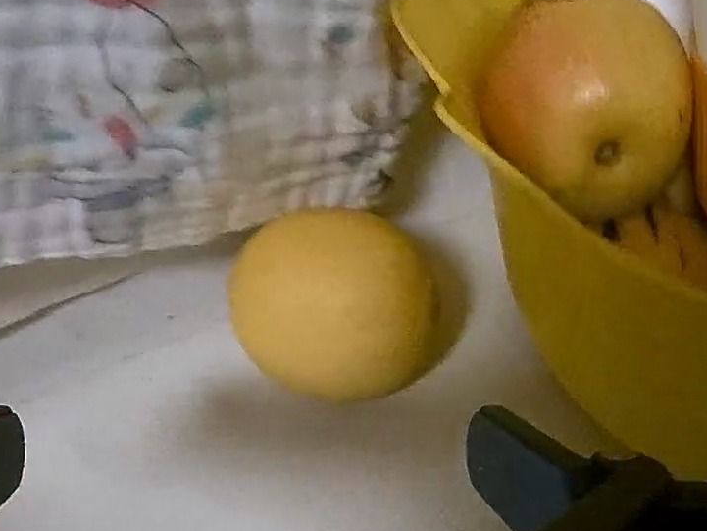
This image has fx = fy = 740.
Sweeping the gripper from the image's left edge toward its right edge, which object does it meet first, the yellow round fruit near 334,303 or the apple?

The yellow round fruit.

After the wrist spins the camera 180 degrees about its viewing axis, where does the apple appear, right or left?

Left.

